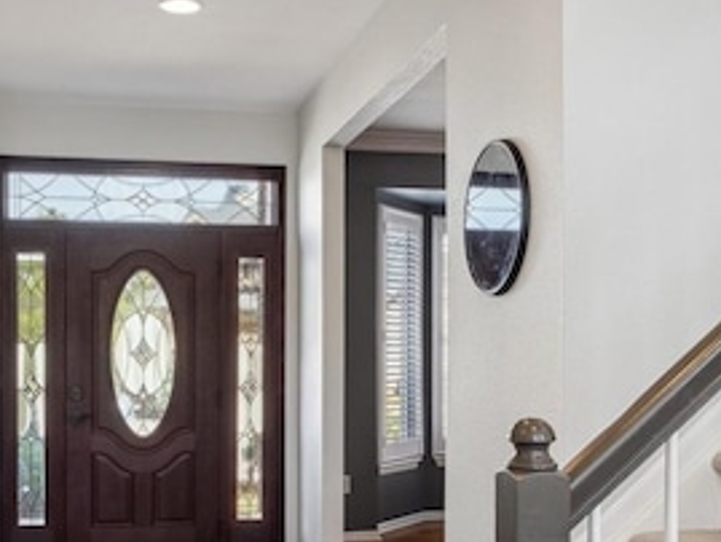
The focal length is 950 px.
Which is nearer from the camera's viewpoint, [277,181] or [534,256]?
[534,256]

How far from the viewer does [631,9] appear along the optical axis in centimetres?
251

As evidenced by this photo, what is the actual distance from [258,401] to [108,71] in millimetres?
2132

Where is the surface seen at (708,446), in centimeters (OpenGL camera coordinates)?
(90, -46, -255)

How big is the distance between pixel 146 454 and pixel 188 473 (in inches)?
11.1

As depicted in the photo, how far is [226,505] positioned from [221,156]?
2110mm

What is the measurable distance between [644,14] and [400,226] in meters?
4.33

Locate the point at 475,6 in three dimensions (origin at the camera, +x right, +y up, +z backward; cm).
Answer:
(34, 81, -300)

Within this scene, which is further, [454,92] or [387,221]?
[387,221]

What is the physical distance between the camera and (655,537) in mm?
2374

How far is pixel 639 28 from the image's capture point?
252 centimetres

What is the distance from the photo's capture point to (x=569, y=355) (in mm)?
2419

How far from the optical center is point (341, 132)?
4836 millimetres

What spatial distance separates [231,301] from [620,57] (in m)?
3.60

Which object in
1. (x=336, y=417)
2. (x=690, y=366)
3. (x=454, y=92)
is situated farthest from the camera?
(x=336, y=417)

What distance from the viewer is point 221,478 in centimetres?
567

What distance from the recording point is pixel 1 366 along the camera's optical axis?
17.6ft

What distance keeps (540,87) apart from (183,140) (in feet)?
11.4

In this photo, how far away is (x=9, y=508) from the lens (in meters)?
5.35

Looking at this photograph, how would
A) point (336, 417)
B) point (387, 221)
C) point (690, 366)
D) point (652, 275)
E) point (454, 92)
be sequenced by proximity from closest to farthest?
point (690, 366) → point (652, 275) → point (454, 92) → point (336, 417) → point (387, 221)

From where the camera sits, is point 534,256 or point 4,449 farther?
point 4,449

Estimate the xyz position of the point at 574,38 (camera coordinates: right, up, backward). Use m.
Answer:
(0.53, 0.58, -2.47)

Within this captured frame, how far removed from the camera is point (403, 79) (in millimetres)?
3840
